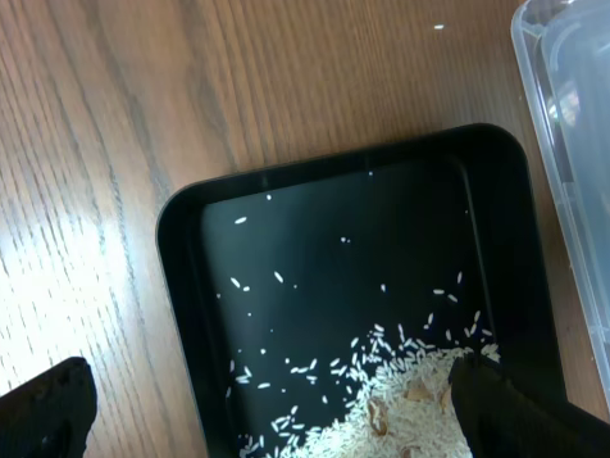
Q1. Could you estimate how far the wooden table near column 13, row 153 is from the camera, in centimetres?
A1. It's 21.5 centimetres away.

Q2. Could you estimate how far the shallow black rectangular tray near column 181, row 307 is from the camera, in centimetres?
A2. It's 20.8 centimetres away.

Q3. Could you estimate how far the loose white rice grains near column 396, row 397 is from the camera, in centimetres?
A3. It's 25.3 centimetres away.

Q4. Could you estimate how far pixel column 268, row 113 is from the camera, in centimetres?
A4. It's 23.7 centimetres away.

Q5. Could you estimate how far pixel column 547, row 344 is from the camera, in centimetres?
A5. It's 23.0 centimetres away.

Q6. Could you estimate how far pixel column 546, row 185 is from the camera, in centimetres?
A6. It's 26.8 centimetres away.

